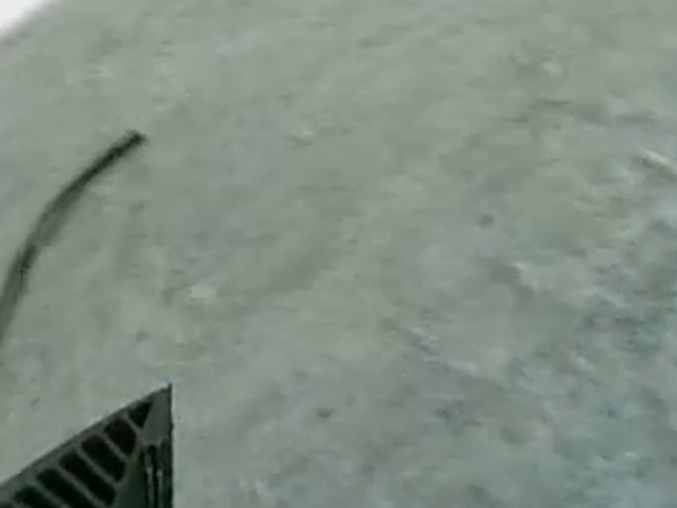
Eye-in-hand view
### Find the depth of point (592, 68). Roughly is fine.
Roughly 30 cm.

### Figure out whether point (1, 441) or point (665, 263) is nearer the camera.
Point (665, 263), I think.

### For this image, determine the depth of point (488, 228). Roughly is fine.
Depth: 28 cm.

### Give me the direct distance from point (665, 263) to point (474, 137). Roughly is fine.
I'd say 7 cm.

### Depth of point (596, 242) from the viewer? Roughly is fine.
I'd estimate 26 cm.

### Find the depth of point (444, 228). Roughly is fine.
Somewhere near 28 cm.

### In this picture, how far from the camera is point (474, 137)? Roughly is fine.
I'd say 30 cm.

